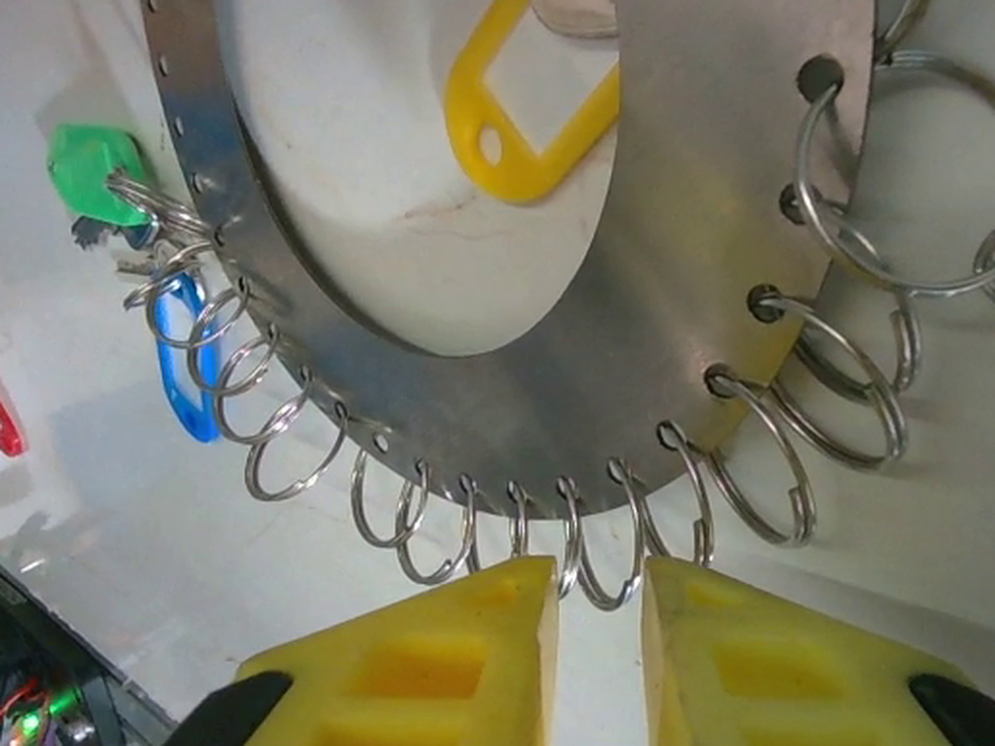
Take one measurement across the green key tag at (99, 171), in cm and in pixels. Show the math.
True span ~ 2.1 cm
Edge pixels: (99, 128), (99, 218)
Apparent span = 218 - 128 = 90 px
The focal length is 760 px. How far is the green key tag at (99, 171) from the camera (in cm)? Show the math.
Distance from the camera = focal length * true span / apparent span = 760 * 2.1 / 90 = 17.7 cm
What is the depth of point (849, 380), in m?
0.082
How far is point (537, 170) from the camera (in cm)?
9.9
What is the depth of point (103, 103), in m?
0.167
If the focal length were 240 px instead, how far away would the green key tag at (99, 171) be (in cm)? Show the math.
Distance from the camera = focal length * true span / apparent span = 240 * 2.1 / 90 = 5.6 cm
